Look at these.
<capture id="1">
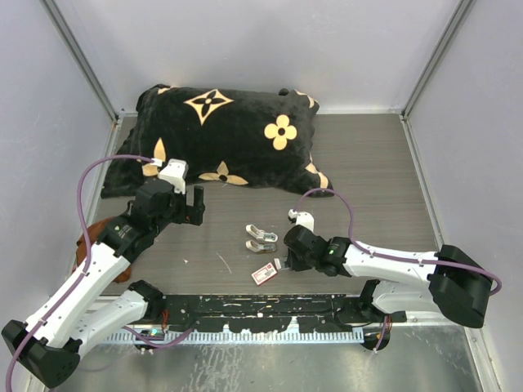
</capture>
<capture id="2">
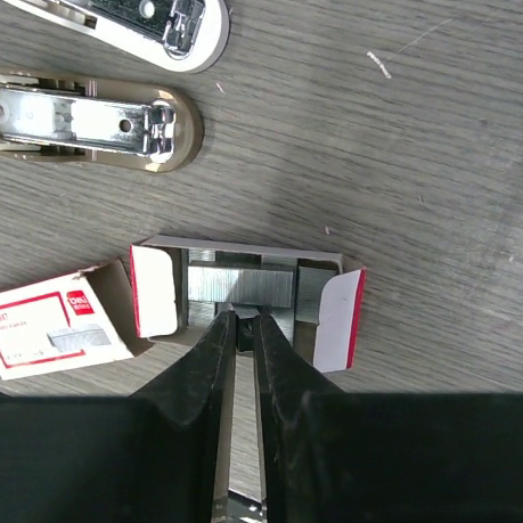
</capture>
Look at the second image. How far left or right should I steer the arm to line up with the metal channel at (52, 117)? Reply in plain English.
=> Centering the tool tip on the metal channel at (52, 117) calls for a sideways translation of 60 mm to the left.
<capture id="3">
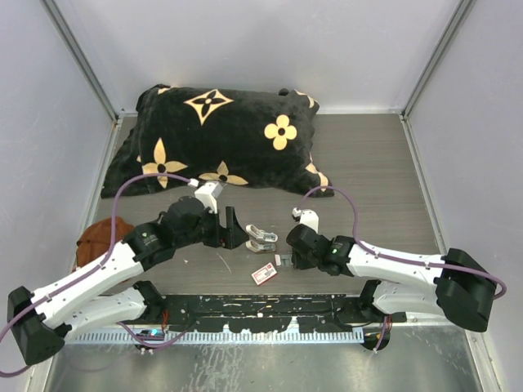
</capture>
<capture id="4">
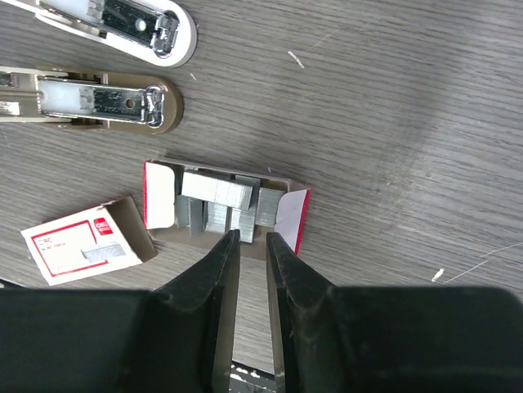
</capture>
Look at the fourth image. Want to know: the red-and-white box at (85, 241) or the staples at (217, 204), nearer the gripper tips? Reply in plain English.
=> Of the staples at (217, 204) and the red-and-white box at (85, 241), the fingertips are closer to the staples.
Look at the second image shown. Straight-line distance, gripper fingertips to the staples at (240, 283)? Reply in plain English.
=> The distance from the fingertips to the staples at (240, 283) is 14 mm.
